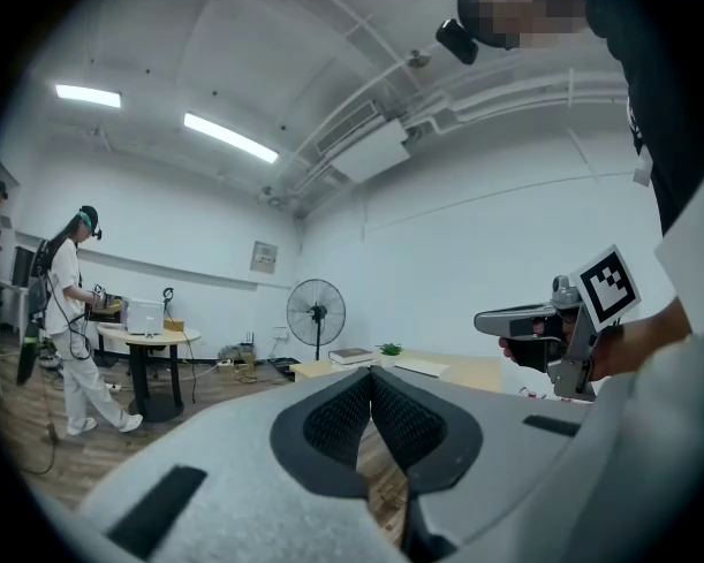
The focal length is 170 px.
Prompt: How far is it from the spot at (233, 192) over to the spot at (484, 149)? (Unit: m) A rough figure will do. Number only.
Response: 3.5

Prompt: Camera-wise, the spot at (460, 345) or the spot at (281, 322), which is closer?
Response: spot at (460, 345)

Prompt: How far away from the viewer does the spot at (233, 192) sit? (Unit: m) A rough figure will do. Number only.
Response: 2.4

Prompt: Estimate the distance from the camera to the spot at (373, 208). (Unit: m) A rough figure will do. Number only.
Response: 2.1

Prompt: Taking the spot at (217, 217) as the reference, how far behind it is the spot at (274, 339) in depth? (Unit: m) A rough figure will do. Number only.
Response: 0.6

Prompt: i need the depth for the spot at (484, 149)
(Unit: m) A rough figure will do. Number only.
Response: 1.2

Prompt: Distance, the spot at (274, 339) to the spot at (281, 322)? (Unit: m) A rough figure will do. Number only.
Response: 0.3

